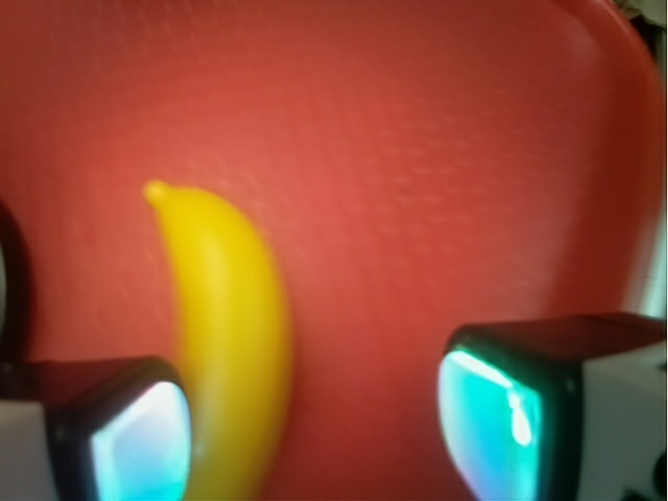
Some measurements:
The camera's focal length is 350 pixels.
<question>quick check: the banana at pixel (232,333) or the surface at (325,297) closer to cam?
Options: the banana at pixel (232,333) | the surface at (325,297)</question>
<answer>the banana at pixel (232,333)</answer>
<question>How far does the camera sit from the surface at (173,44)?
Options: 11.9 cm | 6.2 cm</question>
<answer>11.9 cm</answer>
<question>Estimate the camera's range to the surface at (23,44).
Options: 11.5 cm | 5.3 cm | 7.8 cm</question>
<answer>11.5 cm</answer>
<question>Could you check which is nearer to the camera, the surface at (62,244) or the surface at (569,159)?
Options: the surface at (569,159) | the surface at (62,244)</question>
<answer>the surface at (62,244)</answer>
